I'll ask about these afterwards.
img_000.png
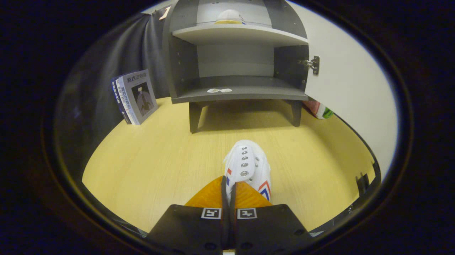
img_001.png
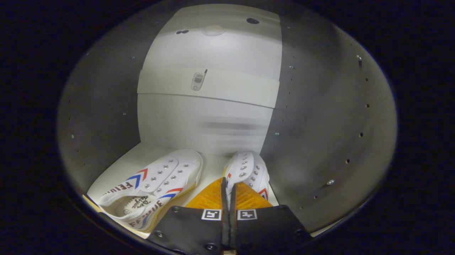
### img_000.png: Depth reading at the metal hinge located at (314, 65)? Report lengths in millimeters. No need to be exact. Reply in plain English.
The camera depth at the metal hinge located at (314, 65) is 169mm.

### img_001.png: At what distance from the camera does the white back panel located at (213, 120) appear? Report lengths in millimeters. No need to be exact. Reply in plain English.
The estimated depth of the white back panel located at (213, 120) from the camera is 255mm.

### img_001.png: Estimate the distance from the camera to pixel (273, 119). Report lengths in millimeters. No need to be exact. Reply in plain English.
The z-distance from the camera to pixel (273, 119) is 243mm.

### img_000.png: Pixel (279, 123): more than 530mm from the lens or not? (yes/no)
No.

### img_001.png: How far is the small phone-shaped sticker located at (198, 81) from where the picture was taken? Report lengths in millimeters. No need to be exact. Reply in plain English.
The image puts the small phone-shaped sticker located at (198, 81) at a depth of 219mm.

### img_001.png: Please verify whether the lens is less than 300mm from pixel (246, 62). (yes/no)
Yes.

